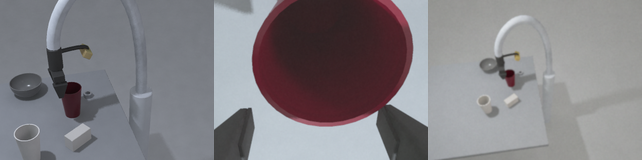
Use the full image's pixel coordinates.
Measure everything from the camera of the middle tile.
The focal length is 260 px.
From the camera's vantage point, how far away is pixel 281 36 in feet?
0.610

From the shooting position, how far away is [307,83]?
0.172 metres

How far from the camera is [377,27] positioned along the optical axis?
15.8 cm

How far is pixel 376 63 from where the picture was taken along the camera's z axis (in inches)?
6.27

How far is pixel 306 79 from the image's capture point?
0.573 ft

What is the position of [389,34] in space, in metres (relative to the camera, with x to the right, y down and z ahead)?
(0.037, -0.025, 0.143)

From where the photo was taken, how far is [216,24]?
225mm

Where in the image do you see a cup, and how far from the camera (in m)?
(331, 51), 0.205 m

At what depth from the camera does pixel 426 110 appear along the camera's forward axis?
301 millimetres

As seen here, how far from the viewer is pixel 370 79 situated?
6.26 inches

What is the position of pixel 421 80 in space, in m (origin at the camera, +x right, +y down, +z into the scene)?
(0.103, 0.000, 0.279)
